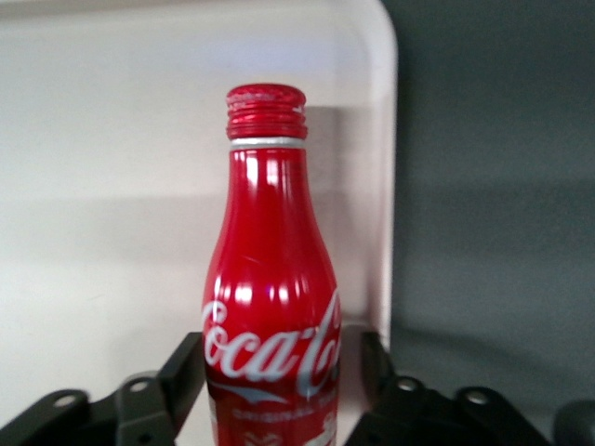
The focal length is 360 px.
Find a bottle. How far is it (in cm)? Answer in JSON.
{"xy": [271, 308], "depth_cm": 11.9}
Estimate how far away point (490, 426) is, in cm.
8.4
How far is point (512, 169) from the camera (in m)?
0.156
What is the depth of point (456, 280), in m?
0.165
